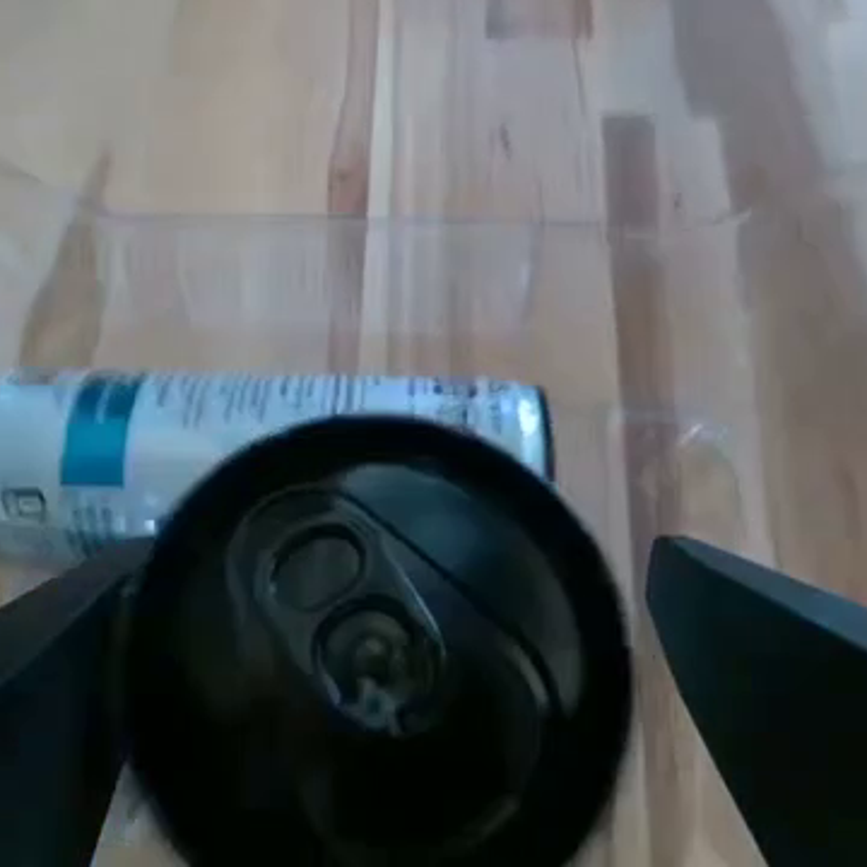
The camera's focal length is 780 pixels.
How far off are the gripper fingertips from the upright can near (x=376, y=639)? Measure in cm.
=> 2.9
